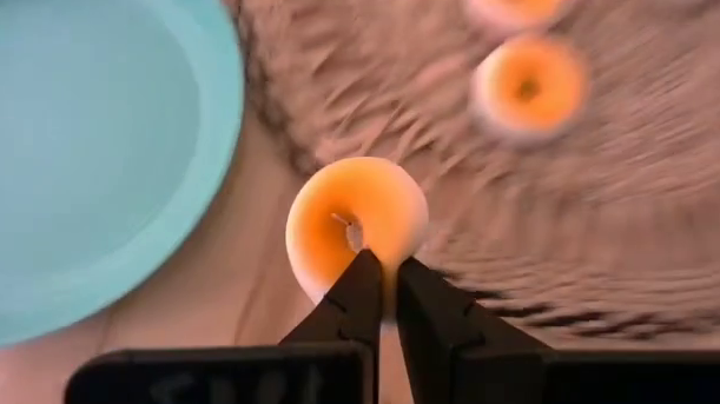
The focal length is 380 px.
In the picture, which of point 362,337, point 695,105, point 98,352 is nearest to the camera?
point 362,337

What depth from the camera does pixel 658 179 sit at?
181 mm

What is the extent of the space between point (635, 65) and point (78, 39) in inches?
11.07

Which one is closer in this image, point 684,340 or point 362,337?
point 362,337

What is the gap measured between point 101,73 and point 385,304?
181 mm

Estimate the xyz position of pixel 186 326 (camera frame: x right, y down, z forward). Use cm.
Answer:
(-7.4, 5.3, 16.1)

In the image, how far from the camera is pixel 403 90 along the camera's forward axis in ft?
0.613

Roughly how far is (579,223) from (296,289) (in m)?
0.132

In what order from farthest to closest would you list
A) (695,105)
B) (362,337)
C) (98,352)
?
(695,105)
(98,352)
(362,337)

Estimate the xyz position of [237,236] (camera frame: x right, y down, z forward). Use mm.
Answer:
(-55, 15, 171)

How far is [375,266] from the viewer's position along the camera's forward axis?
9.4cm

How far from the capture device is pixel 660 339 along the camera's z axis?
0.547 feet

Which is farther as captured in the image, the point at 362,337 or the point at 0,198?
the point at 0,198

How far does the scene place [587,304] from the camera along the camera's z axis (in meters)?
0.168

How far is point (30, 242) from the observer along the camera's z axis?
0.533ft

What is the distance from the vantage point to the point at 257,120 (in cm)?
18.2

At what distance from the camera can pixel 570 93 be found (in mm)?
169

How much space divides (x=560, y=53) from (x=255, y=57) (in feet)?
0.471

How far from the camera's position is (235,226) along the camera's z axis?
0.171 metres

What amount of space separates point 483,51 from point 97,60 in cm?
19.2

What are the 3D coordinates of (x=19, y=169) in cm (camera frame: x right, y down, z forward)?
(-15.4, -1.5, 17.0)

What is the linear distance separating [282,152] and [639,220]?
0.169 m
